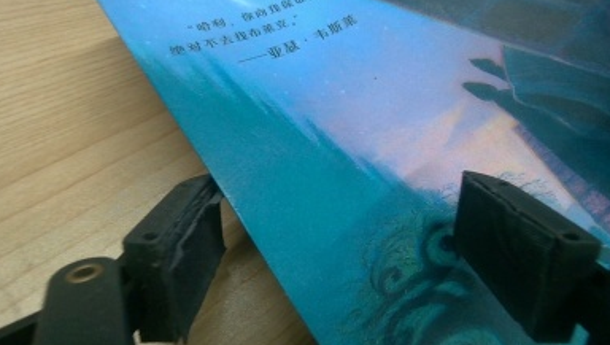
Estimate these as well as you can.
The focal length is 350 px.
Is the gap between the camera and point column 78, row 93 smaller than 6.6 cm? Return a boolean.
False
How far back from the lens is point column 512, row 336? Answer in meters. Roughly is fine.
0.09 m
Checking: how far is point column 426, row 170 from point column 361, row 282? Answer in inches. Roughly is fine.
2 in
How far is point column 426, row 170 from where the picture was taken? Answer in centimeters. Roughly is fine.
12 cm
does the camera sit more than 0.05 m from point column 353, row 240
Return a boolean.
True
